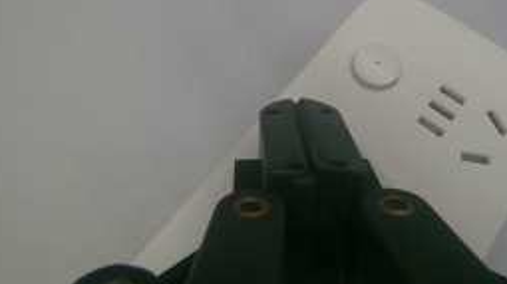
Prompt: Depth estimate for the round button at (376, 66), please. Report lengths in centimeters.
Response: Estimated at 12.7 cm.

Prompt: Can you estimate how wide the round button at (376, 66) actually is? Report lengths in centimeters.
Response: 1.4 cm

